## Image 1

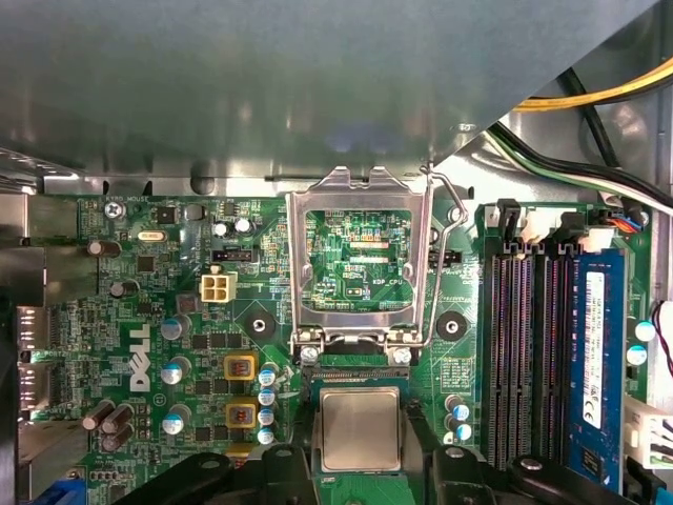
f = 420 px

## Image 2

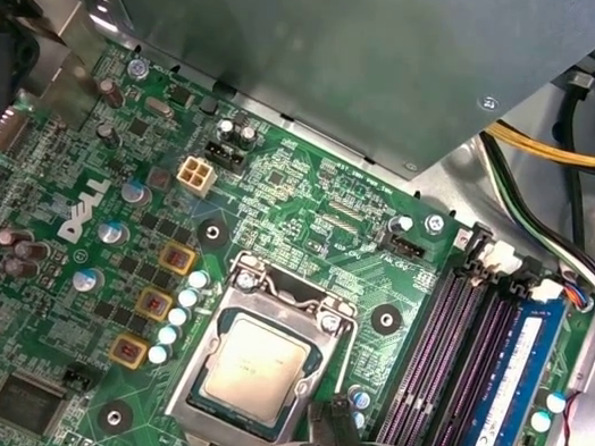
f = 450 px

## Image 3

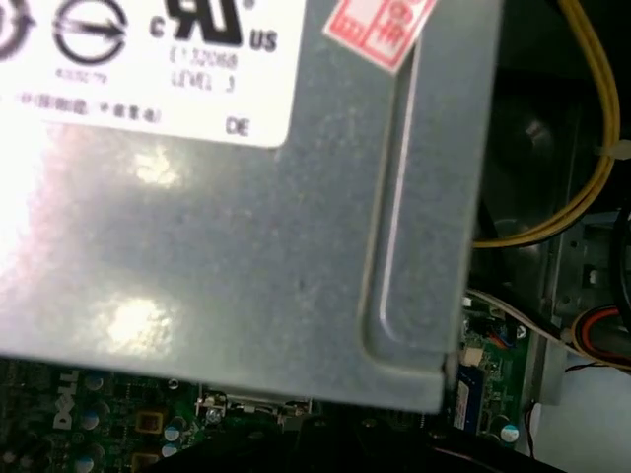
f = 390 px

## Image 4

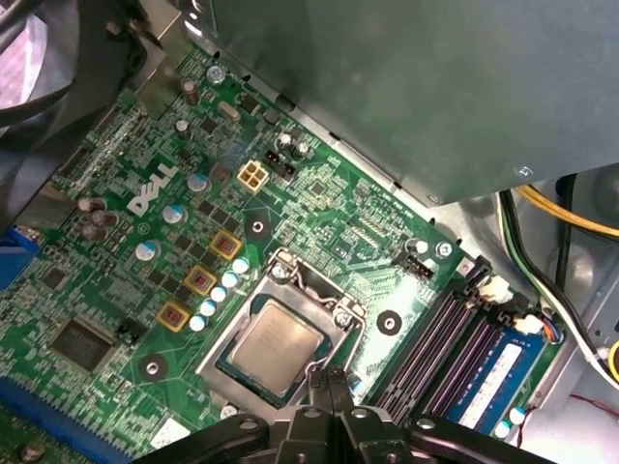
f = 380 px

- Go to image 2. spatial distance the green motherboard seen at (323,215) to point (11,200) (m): 0.116
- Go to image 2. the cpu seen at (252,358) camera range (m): 0.162
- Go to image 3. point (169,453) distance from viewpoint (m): 0.164
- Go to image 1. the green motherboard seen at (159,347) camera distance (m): 0.161
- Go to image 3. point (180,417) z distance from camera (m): 0.170
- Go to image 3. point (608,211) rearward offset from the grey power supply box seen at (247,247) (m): 0.133
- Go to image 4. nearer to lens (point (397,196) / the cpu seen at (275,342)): cpu seen at (275,342)
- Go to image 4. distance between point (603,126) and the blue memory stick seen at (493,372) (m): 0.118
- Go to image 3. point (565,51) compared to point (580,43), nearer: point (580,43)
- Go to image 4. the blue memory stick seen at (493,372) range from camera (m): 0.166
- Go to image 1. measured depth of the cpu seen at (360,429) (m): 0.153
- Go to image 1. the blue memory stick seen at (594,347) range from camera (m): 0.145
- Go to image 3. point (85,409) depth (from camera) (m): 0.171
